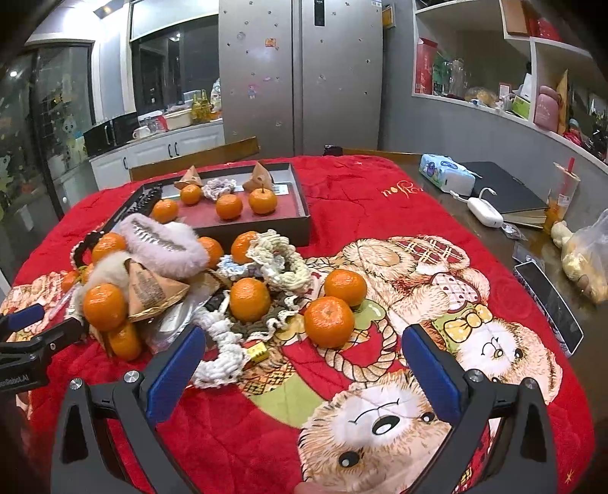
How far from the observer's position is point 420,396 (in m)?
0.137

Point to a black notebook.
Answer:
[505,190]

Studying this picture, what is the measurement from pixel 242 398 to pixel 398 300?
0.164m

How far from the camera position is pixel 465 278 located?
0.741ft

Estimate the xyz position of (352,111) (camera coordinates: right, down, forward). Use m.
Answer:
(0.275, -0.823, 1.111)

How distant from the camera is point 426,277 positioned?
0.755ft

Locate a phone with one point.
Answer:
(549, 304)

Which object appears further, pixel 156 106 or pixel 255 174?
pixel 156 106

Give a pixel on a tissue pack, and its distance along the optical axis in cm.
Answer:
(447, 173), 42.8 cm

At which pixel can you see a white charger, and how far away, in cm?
(485, 213), 34.4 cm

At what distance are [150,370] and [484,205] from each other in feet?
1.776

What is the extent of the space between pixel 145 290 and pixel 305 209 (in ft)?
0.662

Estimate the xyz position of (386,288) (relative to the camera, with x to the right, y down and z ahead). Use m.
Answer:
(0.083, 0.031, 0.223)

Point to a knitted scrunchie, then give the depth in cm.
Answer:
(224, 359), 14.2 cm

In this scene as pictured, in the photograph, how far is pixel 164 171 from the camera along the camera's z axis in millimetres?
700

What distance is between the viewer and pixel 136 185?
50.3 cm

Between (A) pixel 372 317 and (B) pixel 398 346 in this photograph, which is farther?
(A) pixel 372 317

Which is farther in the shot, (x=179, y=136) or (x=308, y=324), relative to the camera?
(x=179, y=136)

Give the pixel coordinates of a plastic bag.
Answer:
[589,258]

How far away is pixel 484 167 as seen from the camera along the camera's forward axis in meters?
0.501

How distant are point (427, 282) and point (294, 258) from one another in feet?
0.473

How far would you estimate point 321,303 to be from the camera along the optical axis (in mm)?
180

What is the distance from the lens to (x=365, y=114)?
112.7cm
